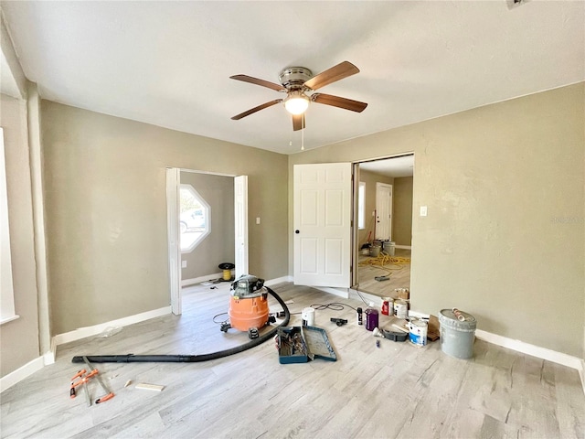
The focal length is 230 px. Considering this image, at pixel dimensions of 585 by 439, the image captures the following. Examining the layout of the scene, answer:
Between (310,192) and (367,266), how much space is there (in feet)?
8.93

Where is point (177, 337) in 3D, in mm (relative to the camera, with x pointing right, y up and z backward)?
(-1256, -1296, -2572)

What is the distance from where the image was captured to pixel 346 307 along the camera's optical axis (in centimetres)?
341

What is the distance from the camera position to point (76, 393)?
5.80ft

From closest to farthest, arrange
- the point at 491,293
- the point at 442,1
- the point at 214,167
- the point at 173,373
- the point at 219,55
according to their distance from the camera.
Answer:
1. the point at 442,1
2. the point at 219,55
3. the point at 173,373
4. the point at 491,293
5. the point at 214,167

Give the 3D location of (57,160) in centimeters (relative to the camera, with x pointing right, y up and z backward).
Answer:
(-240, 60, -240)

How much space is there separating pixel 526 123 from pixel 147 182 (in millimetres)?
4137

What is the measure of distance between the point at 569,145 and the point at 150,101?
3899 millimetres

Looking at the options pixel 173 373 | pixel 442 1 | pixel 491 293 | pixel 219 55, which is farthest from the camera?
pixel 491 293

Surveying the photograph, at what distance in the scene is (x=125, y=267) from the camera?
284 centimetres

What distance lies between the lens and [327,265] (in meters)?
3.92

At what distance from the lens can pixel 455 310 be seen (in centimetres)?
239

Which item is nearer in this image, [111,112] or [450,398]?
[450,398]

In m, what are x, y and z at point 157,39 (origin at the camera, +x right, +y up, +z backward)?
(-0.87, 1.16, -1.52)

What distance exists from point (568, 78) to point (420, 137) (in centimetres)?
121

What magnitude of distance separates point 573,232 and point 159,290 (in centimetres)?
442

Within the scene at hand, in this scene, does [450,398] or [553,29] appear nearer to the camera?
[553,29]

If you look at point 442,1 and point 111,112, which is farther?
point 111,112

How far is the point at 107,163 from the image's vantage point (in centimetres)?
268

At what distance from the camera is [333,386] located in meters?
1.85

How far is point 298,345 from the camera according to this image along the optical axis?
2.37 m

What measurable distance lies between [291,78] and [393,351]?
2631 millimetres

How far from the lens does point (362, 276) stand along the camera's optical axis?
4.72 meters
